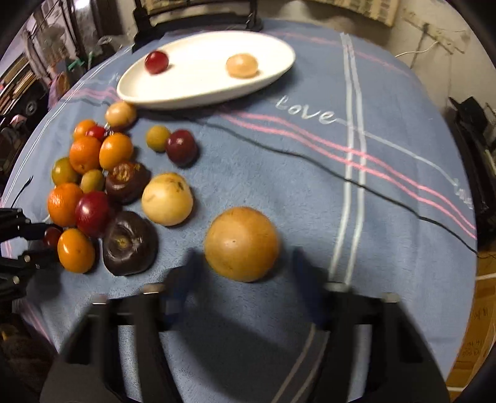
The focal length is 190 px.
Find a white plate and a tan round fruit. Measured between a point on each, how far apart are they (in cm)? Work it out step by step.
White plate: pixel (197, 79), depth ≈ 21.4 cm
Tan round fruit: pixel (241, 240), depth ≈ 9.6 cm
Offset in the image plane ≈ 19.7 cm
Depth offset = 21.4 - 9.6 = 11.8 cm
Straight-line distance = √(offset in the image plane² + depth offset²) = √(19.7² + 11.8²) = 23.0 cm
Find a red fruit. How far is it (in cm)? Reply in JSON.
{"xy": [157, 60], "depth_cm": 21.0}
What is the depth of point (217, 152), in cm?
15.8
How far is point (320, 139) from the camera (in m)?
0.16
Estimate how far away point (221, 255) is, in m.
0.10
